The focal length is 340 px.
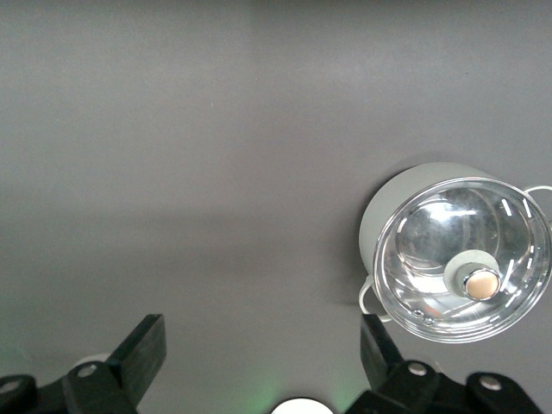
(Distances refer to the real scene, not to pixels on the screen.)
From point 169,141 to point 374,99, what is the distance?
0.346 meters

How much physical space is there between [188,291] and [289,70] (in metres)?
0.438

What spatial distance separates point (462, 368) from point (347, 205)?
40.7 cm

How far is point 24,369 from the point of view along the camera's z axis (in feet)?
2.350

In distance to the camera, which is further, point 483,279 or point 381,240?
point 381,240

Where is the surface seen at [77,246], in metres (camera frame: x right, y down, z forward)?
(-0.383, 0.072, 0.631)

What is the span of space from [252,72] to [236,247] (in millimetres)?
303

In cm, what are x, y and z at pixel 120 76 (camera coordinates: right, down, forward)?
(-26.0, -21.7, 54.4)

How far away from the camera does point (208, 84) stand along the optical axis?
1.767 ft

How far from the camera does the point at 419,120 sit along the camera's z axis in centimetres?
53.2

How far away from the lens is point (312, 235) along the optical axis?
59.6 centimetres

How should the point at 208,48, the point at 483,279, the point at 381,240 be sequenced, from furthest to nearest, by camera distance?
the point at 208,48 > the point at 381,240 > the point at 483,279

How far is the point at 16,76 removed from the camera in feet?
1.821

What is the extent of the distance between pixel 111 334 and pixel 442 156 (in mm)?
713

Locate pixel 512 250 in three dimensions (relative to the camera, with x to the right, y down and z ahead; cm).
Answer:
(36.4, 6.6, 51.4)

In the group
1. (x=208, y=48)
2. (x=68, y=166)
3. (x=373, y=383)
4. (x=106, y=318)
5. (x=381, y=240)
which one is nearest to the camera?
(x=373, y=383)

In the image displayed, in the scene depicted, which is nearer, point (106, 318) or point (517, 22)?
point (517, 22)

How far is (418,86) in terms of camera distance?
1.703 ft

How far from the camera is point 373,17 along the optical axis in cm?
49.8

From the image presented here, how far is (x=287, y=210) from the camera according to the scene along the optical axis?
0.586 meters

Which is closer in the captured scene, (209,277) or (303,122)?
(303,122)

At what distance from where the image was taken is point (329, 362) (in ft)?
2.178

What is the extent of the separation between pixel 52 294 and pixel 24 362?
7.47 inches
